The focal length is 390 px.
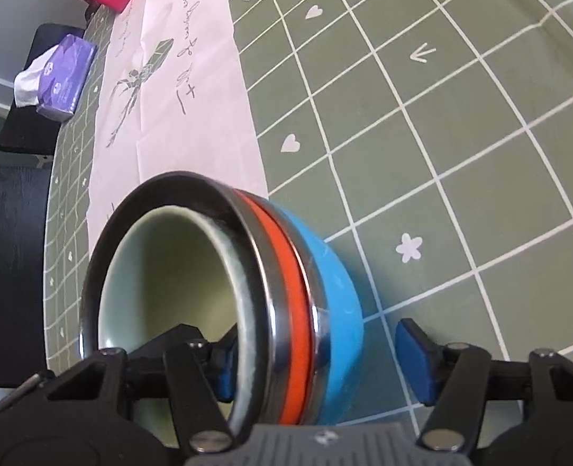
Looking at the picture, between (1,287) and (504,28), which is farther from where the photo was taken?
(1,287)

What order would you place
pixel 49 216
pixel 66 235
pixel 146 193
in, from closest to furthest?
pixel 146 193 < pixel 66 235 < pixel 49 216

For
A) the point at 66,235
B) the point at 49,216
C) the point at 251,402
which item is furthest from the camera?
the point at 49,216

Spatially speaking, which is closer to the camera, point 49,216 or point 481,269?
point 481,269

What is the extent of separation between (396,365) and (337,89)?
0.529 ft

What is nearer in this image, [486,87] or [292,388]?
[292,388]

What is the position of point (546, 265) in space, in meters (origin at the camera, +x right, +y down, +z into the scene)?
(0.105, 0.013, 0.136)

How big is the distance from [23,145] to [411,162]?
0.82 meters

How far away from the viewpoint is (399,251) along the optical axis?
184 mm

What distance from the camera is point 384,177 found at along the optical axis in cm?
19.7

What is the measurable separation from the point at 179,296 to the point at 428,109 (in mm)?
150

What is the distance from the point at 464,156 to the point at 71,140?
0.66 metres

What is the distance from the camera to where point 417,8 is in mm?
201

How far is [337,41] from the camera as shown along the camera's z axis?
23.8 centimetres

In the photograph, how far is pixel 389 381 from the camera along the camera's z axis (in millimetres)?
174

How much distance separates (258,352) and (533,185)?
131mm

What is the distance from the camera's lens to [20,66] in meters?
1.05

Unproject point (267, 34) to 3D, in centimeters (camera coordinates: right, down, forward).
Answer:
(-1.8, -15.9, 29.1)

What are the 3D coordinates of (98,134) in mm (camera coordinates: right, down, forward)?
(-274, -140, 513)

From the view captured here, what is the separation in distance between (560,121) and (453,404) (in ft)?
0.47

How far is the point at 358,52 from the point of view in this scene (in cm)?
22.5

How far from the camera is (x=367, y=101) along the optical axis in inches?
8.42

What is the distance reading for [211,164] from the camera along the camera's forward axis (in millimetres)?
300
